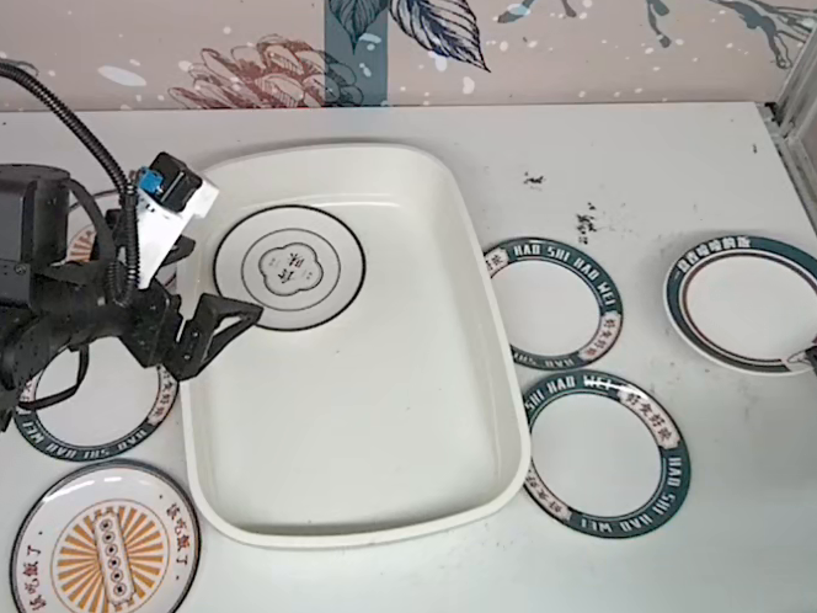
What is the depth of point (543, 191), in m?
1.156
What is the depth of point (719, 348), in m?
0.928
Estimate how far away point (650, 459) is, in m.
0.911
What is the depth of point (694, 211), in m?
1.135
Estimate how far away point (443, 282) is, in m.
1.059
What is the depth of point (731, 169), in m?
1.181
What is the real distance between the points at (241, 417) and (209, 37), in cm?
51.4
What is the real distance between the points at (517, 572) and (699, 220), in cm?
51.2
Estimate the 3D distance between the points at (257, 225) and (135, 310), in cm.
44.6
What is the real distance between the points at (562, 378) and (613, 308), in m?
0.113
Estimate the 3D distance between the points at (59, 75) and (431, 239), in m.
0.558
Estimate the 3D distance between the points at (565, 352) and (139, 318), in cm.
53.0
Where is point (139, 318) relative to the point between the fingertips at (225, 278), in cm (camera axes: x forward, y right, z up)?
-8.8, -5.3, -2.0
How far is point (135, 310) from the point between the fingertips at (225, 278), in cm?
11.0
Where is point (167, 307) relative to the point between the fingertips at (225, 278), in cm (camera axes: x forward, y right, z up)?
-10.7, -3.0, -1.0
